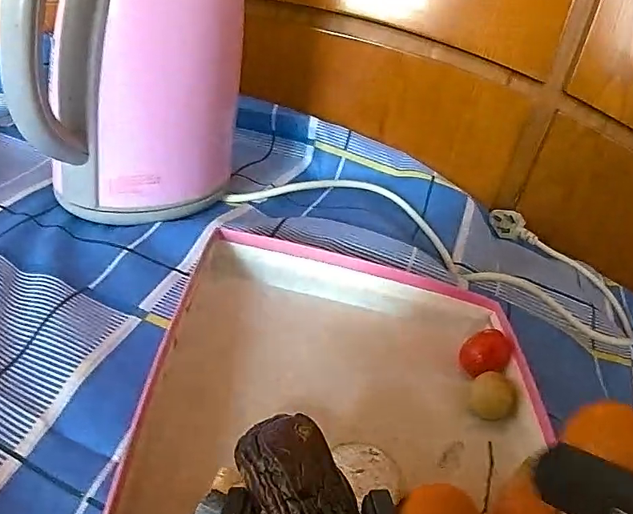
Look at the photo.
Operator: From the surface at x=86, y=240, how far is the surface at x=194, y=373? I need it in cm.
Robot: About 14.6 centimeters apart.
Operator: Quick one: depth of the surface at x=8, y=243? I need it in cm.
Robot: Close to 28.4 centimeters.
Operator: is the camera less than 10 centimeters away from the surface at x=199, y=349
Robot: no
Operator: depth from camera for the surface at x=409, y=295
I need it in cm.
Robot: The depth is 29.5 centimeters.
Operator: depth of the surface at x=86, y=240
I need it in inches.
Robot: I'd say 11.9 inches.
